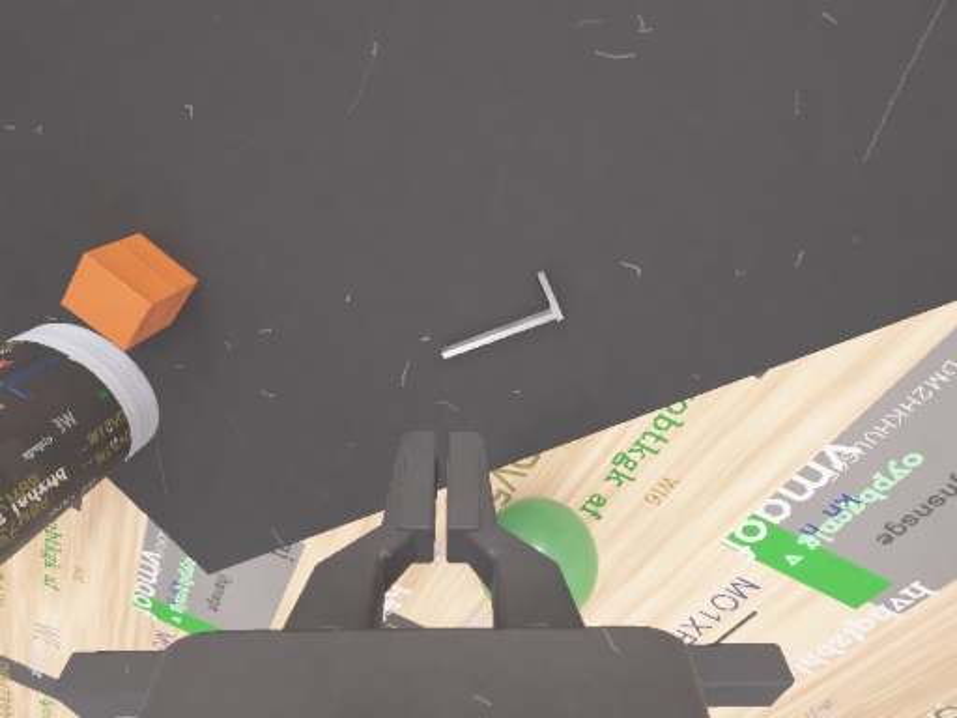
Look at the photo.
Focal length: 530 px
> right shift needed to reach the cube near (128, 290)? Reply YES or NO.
NO
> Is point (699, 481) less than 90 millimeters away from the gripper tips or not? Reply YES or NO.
NO
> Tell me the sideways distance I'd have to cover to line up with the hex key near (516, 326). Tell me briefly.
Just about 21 millimeters to the right.
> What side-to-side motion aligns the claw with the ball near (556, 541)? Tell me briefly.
Estimate: 33 millimeters to the right.
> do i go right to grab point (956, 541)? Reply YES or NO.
YES
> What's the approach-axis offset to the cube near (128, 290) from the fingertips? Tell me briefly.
Roughly 61 millimeters ahead of the tips.
